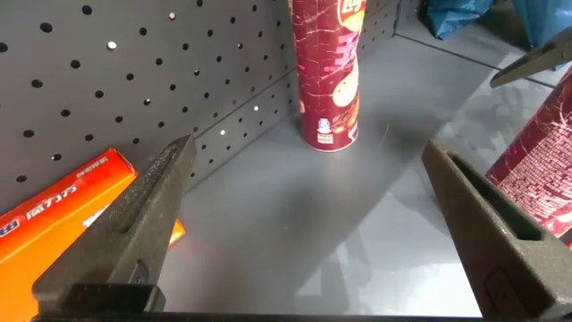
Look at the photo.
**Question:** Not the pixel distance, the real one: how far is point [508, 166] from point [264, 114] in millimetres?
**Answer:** ~235 mm

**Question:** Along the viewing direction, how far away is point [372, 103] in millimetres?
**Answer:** ~375 mm

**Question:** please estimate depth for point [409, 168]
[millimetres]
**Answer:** ~314 mm

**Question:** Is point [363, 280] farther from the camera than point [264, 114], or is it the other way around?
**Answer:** point [264, 114]

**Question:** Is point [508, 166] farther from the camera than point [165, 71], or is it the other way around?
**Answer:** point [165, 71]

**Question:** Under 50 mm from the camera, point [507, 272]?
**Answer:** no

